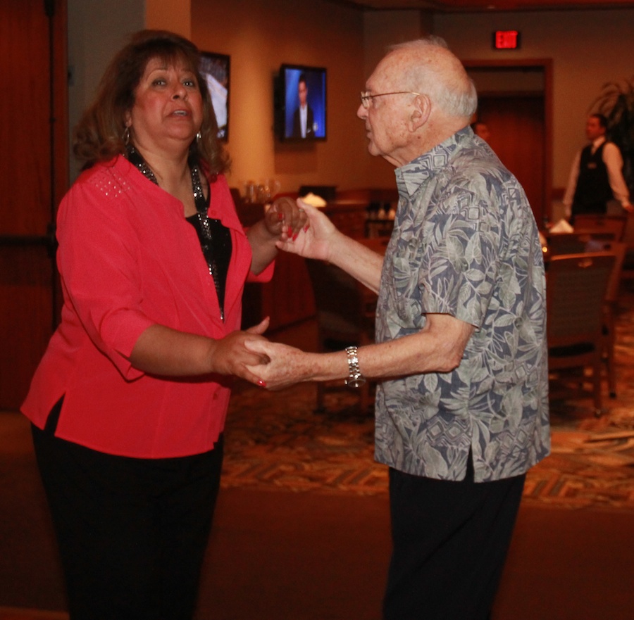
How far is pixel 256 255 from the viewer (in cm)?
282

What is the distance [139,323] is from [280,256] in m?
7.47

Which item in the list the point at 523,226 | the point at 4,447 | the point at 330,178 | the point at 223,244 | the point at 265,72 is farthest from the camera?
the point at 330,178

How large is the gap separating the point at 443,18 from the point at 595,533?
1157 cm

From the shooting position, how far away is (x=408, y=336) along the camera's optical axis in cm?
208

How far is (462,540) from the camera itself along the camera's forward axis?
7.37 ft

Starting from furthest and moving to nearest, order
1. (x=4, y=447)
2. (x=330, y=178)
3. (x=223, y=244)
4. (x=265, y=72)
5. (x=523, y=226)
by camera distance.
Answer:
(x=330, y=178)
(x=265, y=72)
(x=4, y=447)
(x=223, y=244)
(x=523, y=226)

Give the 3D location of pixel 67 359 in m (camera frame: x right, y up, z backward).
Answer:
(-0.59, -0.12, -2.38)

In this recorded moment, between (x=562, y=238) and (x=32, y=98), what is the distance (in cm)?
408

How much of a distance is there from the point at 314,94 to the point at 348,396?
5.59 metres

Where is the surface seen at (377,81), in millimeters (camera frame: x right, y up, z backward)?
(136, 515, -2260)

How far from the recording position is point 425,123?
2217 mm

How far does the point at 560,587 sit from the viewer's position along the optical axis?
3.81 m

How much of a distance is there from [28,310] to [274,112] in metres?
5.38

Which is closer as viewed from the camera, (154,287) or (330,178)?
(154,287)

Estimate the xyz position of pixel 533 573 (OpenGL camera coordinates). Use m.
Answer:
(0.86, -1.04, -3.96)

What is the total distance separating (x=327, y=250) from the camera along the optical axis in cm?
282

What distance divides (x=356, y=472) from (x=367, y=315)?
1.33m

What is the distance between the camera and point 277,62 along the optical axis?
10977mm

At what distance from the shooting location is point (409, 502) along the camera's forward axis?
228cm

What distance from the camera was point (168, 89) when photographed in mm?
2492

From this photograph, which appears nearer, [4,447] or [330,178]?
[4,447]

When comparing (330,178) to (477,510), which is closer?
(477,510)
